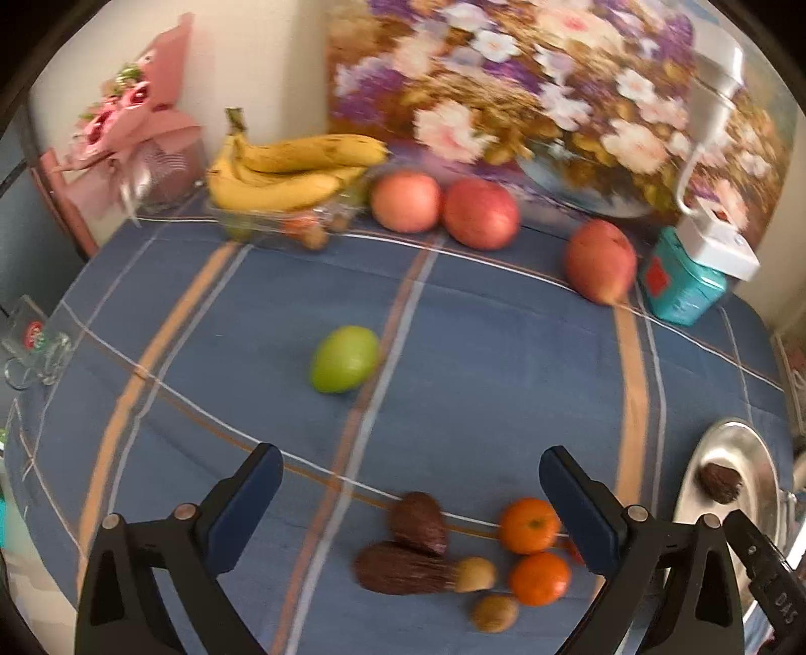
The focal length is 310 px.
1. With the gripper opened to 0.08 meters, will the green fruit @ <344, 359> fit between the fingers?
yes
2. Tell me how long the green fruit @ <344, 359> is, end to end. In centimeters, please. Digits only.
5.4
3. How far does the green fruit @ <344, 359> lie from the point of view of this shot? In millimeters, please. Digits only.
192
